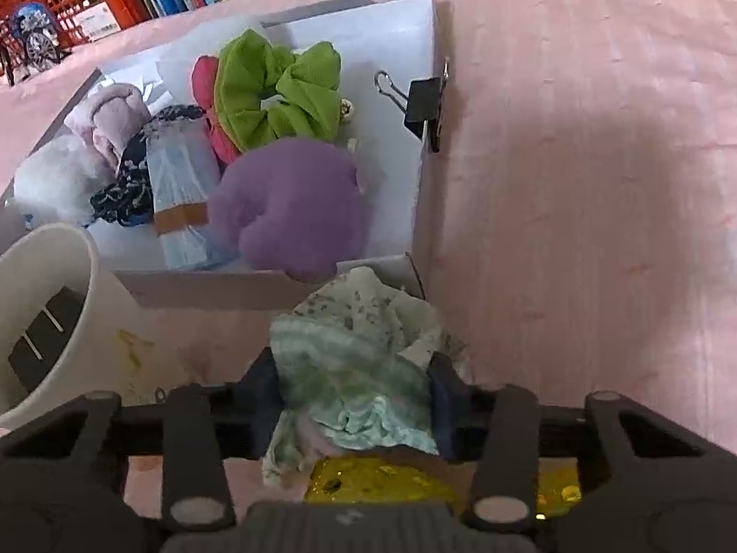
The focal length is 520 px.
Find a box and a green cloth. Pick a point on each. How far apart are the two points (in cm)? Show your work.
Box: at (390, 35), depth ≈ 33.9 cm
Green cloth: at (254, 70), depth ≈ 25.8 cm
Difference in the image plane ≈ 9.3 cm
Depth difference = 33.9 − 25.8 = 8.1 cm
Straight-line distance = √(difference in the image plane² + depth difference²) = √(9.3² + 8.1²) = 12.3 cm
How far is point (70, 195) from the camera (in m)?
0.296
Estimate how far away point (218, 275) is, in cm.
20.5
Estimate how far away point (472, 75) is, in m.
0.294
